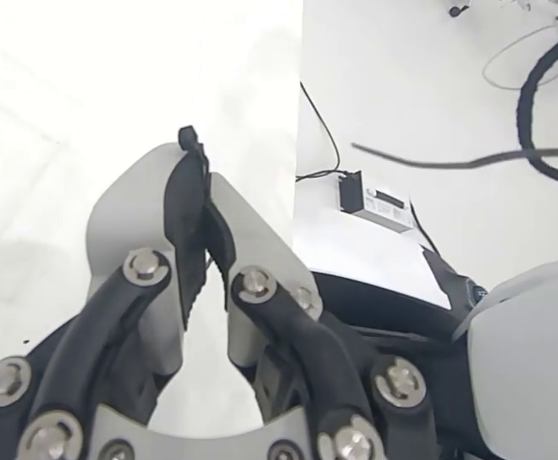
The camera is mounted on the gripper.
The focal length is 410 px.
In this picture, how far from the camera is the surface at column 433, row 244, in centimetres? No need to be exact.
163 centimetres
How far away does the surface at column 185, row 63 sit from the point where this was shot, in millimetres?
281 millimetres
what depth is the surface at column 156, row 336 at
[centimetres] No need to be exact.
9 centimetres
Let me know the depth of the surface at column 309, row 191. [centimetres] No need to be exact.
125 centimetres
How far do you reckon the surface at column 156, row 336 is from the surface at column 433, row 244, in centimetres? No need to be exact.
165 centimetres
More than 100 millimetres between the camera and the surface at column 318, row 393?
No
